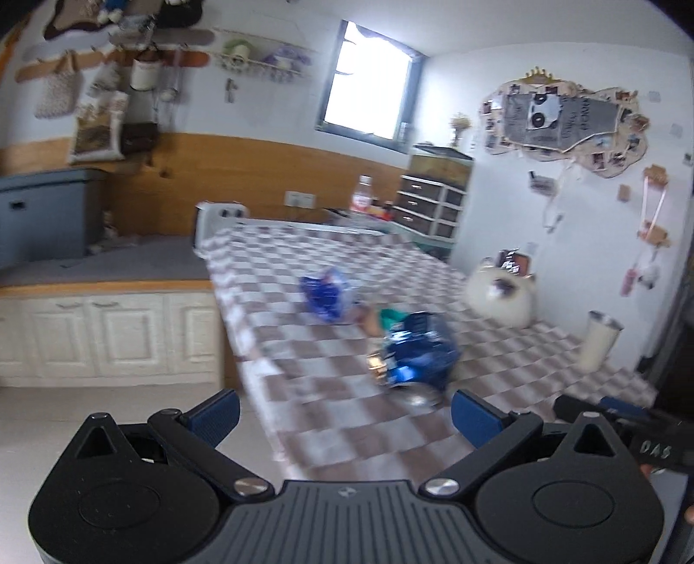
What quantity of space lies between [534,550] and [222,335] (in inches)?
46.78

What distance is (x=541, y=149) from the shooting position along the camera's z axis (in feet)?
3.574

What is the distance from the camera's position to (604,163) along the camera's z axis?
2.783 ft

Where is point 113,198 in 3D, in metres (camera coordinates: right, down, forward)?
(-1.145, -0.580, 1.209)

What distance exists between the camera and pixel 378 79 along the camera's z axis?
1628 mm

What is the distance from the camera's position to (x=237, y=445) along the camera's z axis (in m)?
1.054

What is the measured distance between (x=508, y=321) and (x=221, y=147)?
4.921ft

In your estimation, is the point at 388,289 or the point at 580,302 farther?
the point at 580,302

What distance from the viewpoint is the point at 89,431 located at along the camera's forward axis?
7.0cm

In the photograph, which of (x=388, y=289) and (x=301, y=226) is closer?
(x=388, y=289)

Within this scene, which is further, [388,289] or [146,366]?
[146,366]

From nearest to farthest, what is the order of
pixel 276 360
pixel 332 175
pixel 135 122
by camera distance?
pixel 276 360
pixel 135 122
pixel 332 175

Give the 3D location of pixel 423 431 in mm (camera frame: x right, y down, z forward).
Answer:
(71, 106, 282)

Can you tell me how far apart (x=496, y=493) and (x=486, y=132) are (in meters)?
1.759

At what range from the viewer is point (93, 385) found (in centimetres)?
105.6

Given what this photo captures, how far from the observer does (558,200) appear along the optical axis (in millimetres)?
1076

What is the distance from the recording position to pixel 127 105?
1.004 metres

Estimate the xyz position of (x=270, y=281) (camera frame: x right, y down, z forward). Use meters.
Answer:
(-0.135, -0.063, 0.562)

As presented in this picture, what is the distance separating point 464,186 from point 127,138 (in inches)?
65.91

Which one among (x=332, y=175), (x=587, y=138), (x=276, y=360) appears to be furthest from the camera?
(x=332, y=175)

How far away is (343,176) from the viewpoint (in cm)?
174.6

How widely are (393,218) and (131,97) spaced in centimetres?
154.4

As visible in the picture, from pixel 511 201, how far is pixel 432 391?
52.67 inches
